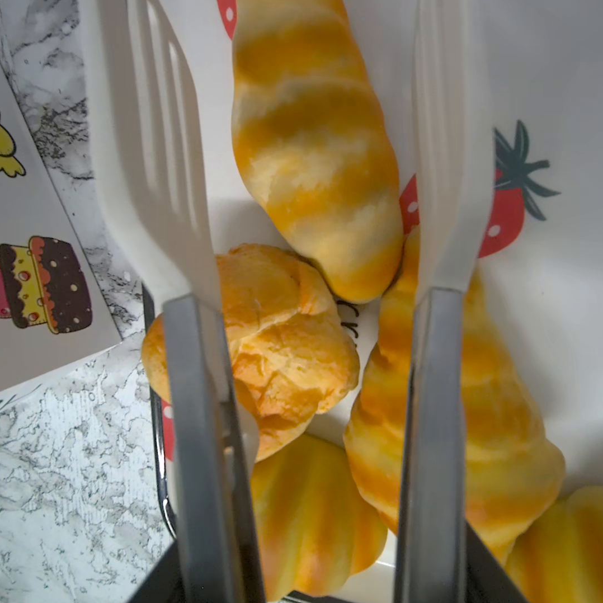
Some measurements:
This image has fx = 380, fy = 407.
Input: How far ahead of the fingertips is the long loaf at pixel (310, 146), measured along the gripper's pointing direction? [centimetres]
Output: approximately 8.0 centimetres
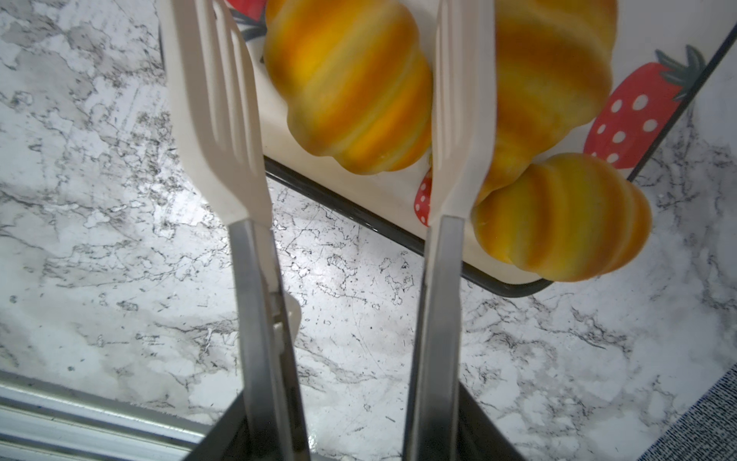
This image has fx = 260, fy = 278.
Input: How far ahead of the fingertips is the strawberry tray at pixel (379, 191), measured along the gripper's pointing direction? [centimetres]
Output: approximately 8.4 centimetres
